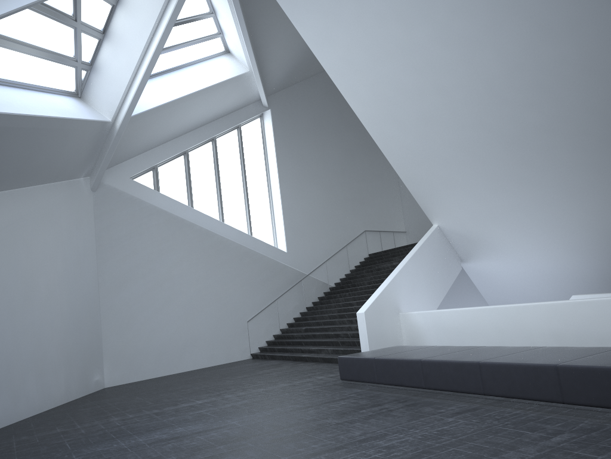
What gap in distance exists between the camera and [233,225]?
19.7 metres

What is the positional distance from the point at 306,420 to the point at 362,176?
18.7 meters

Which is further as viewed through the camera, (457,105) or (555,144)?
(457,105)

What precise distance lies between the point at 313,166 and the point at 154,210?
8114mm

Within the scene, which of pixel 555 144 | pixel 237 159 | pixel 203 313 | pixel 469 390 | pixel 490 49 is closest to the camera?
pixel 469 390

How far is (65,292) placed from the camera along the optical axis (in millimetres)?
13069

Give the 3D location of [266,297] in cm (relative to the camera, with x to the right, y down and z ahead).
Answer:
(-143, 251, 1943)

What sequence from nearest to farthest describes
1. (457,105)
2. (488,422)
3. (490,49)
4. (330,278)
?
(488,422)
(490,49)
(457,105)
(330,278)

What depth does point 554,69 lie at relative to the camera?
9.48 metres

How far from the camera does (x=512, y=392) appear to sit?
6.62 meters

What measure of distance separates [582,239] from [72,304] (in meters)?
13.0

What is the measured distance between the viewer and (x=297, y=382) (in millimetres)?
11267

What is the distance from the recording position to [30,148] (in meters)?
11.0

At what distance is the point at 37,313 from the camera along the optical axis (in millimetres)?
11673

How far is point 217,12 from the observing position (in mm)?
15796

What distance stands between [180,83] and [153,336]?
7784 millimetres

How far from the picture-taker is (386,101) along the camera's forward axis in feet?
43.9

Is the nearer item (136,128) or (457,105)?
(457,105)

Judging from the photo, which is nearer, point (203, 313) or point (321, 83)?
point (203, 313)

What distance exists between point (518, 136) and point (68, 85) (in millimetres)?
10753

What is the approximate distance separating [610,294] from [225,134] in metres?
14.1

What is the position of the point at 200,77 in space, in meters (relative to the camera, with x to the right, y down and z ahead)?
(-3.37, -4.89, 17.03)

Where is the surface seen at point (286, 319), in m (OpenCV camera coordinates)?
(-0.73, 3.38, 19.94)
